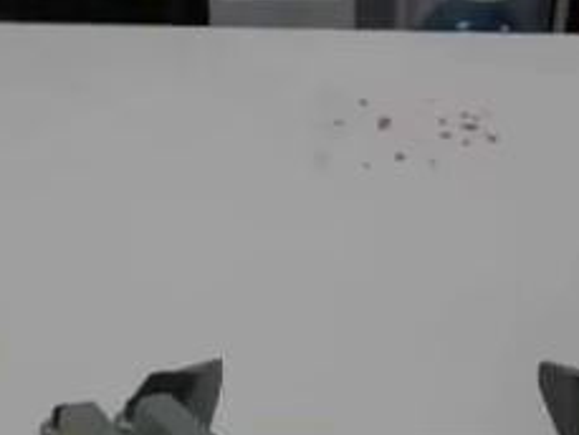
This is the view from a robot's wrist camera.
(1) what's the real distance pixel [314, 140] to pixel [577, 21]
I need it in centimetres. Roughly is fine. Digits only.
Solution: 151
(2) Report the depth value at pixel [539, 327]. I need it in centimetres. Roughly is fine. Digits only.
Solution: 38
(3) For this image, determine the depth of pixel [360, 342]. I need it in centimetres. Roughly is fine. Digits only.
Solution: 37
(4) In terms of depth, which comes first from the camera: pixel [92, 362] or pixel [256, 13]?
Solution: pixel [92, 362]
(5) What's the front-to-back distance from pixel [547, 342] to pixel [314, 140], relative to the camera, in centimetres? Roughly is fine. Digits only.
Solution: 15
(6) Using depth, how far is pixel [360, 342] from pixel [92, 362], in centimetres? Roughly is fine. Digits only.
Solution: 12
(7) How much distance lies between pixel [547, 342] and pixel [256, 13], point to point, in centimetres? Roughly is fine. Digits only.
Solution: 138
